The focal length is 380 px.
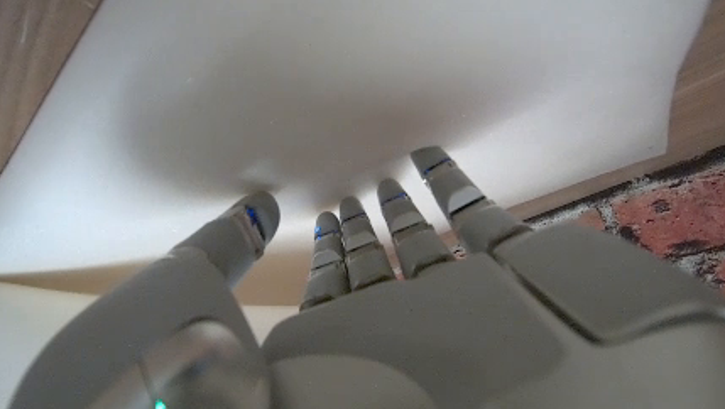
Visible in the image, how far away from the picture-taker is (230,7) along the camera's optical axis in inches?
3.87

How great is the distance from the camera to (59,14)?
0.096 metres

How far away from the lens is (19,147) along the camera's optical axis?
13.3cm

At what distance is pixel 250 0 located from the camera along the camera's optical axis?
0.098 m

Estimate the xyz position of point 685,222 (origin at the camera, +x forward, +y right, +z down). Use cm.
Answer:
(38.3, 28.9, 1.4)

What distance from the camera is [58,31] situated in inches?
3.93

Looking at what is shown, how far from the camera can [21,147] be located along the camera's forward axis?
133mm

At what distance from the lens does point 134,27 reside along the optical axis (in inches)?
3.88

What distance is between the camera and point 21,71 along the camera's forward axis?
107 millimetres

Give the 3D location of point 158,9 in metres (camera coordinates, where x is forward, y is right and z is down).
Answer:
(0.095, -0.056, -0.049)

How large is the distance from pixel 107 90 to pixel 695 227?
0.466 metres
